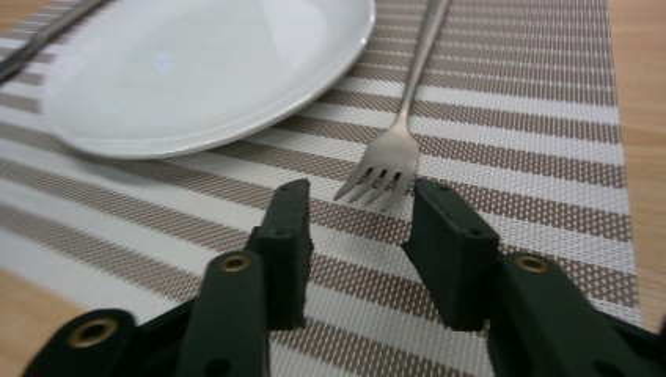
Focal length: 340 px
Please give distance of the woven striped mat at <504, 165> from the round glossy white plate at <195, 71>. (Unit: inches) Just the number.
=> 7.1
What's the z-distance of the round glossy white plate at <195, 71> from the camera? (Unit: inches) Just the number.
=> 8.1
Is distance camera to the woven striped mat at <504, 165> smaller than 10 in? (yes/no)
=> yes
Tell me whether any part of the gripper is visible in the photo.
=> Yes, the gripper's dark jaws are visible.
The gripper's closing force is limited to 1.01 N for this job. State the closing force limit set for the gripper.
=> 1.01 N
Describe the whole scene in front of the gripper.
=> A glossy white plate and a metal fork rest on a striped brown-and-white placemat, with part of another dark utensil at the upper left. The placemat lies on a light wooden surface, and the gripper's two black jaws reach in from the bottom of the view.
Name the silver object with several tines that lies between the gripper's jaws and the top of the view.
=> A metal fork
